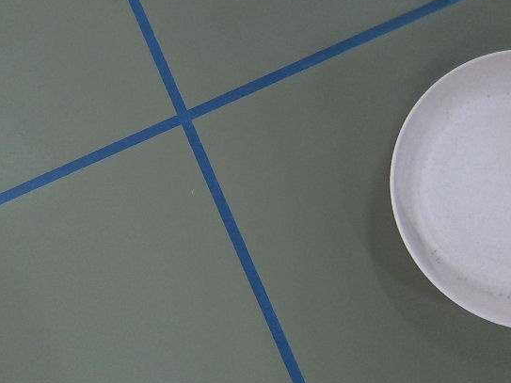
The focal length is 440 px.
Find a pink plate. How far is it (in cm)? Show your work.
Location: (465, 192)
Opposite edges: (450, 71), (450, 298)
Size in the image = 298 − 71 = 227 px
Real size ≈ 18.7 cm
Distance = focal length × real size ÷ size in the image = 440 × 18.7 ÷ 227 = 36.2 cm
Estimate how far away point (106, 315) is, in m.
0.39
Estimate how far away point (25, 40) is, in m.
0.42
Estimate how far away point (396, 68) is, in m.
0.40
